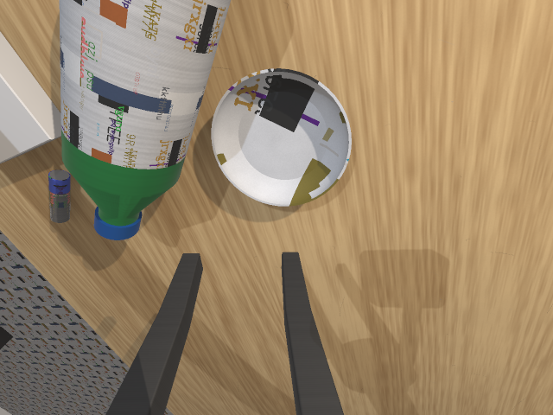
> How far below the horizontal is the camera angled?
56°.
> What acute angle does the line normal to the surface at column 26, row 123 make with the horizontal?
90°.
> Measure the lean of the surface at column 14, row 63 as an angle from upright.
0°.
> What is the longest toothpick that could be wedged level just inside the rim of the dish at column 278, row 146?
3 inches.
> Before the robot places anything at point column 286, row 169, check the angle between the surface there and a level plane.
0°.
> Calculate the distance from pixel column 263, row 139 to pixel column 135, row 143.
3 inches.
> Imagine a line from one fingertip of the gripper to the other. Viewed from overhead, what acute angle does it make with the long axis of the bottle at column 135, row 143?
65°.
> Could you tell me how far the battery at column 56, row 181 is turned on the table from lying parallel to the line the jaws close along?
65°.
